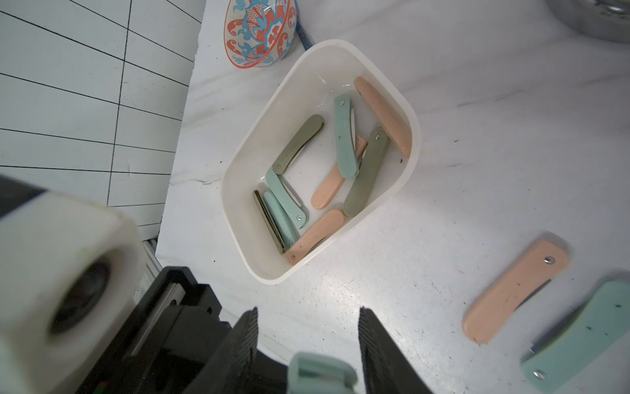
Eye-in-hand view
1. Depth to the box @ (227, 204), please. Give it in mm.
310
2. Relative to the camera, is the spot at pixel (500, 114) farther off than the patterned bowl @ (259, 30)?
Nope.
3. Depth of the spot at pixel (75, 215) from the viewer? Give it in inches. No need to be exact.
2
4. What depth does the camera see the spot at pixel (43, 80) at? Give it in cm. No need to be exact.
38
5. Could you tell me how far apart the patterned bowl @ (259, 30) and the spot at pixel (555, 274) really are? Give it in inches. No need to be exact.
17
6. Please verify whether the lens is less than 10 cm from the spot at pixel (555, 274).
Nope.
